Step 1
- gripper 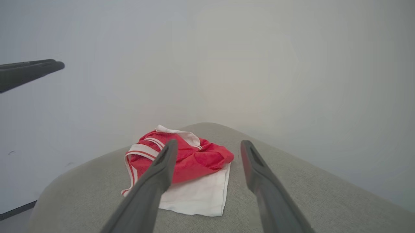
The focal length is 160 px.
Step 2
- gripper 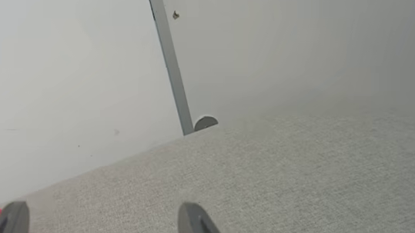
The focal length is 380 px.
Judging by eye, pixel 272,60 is 65 cm from the camera.
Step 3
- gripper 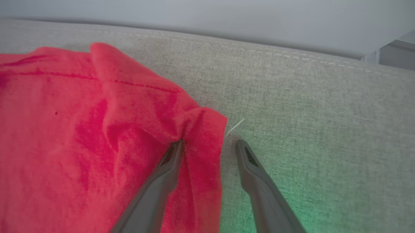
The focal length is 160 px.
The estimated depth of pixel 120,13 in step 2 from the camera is 50 cm.
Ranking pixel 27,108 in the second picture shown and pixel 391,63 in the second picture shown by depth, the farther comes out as pixel 391,63 in the second picture shown.
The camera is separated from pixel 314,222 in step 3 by 9 cm.
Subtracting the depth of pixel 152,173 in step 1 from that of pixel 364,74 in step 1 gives 23 cm.
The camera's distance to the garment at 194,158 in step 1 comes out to 29 cm.
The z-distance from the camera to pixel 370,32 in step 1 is 28 cm.
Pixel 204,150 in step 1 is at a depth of 34 cm.
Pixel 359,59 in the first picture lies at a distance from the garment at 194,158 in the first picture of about 37 cm.
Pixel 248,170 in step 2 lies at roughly 32 cm from the camera.
